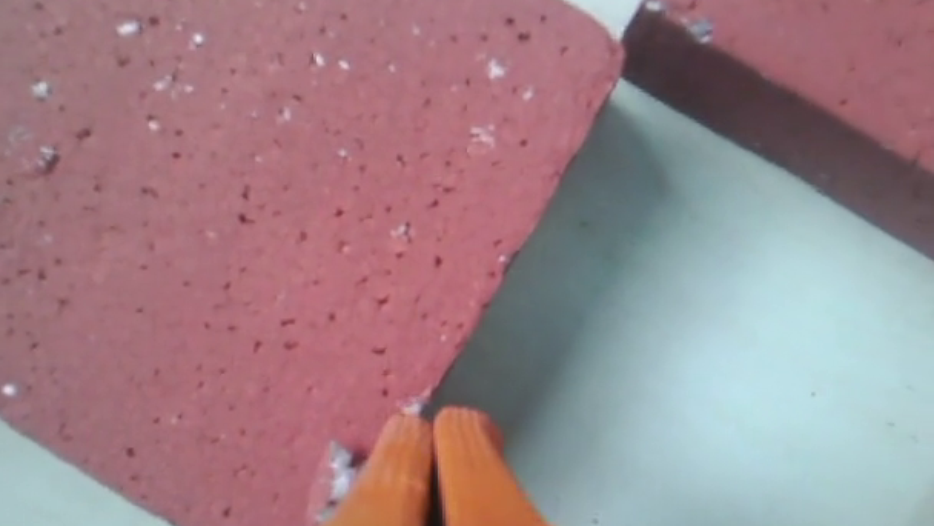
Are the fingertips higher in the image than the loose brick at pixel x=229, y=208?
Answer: No.
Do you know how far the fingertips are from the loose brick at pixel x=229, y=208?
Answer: 6.0 centimetres.
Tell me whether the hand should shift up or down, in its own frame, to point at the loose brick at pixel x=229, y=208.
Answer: Up.
